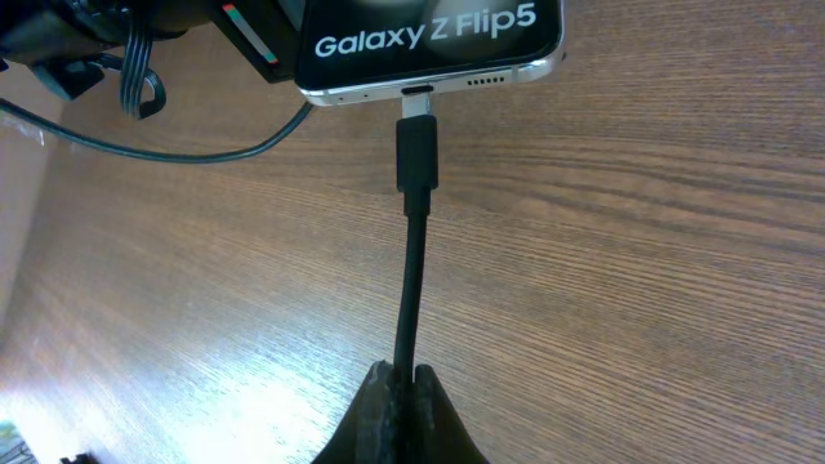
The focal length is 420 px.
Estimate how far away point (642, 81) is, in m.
0.202
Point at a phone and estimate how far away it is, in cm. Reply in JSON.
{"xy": [388, 49], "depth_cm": 10.9}
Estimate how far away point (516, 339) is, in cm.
21.4
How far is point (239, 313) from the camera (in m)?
0.336
